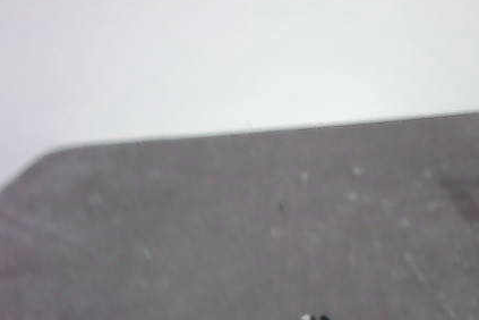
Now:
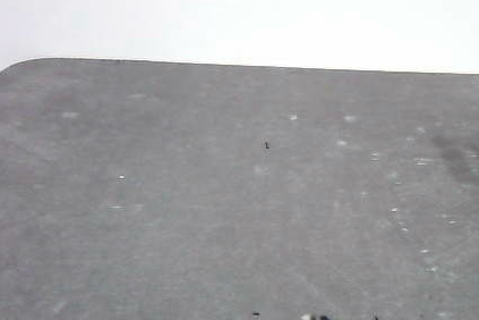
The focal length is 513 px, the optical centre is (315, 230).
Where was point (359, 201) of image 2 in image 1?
[373, 252]
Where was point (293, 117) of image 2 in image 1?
[304, 176]
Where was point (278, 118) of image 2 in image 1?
[289, 179]
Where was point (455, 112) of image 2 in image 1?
[460, 153]
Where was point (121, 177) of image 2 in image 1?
[147, 254]
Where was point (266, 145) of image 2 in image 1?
[281, 207]
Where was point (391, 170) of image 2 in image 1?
[402, 218]
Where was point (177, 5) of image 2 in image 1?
[187, 84]
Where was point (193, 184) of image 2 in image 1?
[213, 253]
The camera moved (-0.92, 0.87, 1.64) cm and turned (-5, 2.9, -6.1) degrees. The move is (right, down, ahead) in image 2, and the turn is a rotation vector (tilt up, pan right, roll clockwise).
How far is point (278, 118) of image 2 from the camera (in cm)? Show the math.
In image 1: (289, 179)
Lens distortion: small
Corrected for the turn = (289, 179) rotated by (5, -2.9, 6.1) degrees = (270, 129)
Shift in y = 129 - 118 = 11 px
Pixels from centre = 129 - 230 = -101 px
Depth = (focal length * move down - pixels from centre * move ahead) / shift = (513 * 0.87 - (-101) * 1.64) / 11 = (446.31 - (-165.64)) / 11 = 611.95 / 11 = 55.6 cm
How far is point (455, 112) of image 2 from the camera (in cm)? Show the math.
In image 1: (460, 153)
Lens distortion: small
Corrected for the turn = (460, 153) rotated by (5, -2.9, 6.1) degrees = (444, 123)
Shift in x = 444 - 455 = -11 px
Pixels from centre = 444 - 315 = 129 px
Depth = (focal length * move right - pixels from centre * move ahead) / shift = (513 * (-0.92) - 129 * 1.64) / (-11) = (-471.96 - 211.56) / (-11) = -683.52 / (-11) = 62.1 cm
